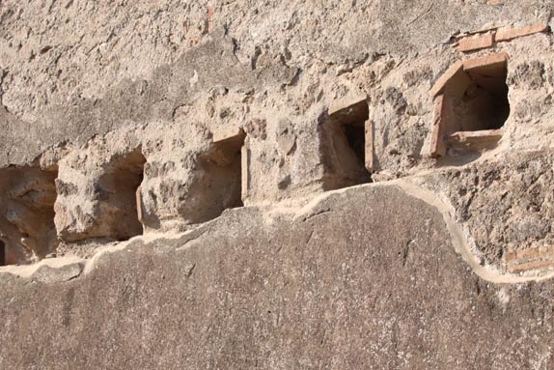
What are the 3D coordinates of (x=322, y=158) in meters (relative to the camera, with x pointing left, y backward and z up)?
(-0.14, -3.72, 0.08)

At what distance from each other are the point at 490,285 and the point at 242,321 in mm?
859

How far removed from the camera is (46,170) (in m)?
4.64

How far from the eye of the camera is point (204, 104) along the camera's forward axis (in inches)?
162

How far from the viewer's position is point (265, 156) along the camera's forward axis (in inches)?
153

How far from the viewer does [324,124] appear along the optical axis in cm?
376

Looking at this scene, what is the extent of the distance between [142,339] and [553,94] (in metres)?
1.57

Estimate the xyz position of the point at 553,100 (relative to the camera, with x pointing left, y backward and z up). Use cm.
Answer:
(-76, -327, 23)

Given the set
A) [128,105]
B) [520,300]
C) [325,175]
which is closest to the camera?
[520,300]

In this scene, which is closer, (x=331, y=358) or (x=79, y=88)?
(x=331, y=358)

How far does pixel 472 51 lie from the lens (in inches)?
137

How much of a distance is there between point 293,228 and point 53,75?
4.92 feet

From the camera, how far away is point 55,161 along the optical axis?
4566mm

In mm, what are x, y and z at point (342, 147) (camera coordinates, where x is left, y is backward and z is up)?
(-207, -3783, 120)

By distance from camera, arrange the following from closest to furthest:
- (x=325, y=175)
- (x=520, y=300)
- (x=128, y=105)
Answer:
(x=520, y=300) → (x=325, y=175) → (x=128, y=105)

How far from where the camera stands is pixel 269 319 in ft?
11.8

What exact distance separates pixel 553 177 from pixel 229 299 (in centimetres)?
111

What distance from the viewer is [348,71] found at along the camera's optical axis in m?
3.75

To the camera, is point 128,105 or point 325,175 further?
point 128,105

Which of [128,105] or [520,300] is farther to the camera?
[128,105]

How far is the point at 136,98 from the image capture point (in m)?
4.35

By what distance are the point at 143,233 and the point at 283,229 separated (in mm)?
795

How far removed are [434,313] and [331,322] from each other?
35 cm
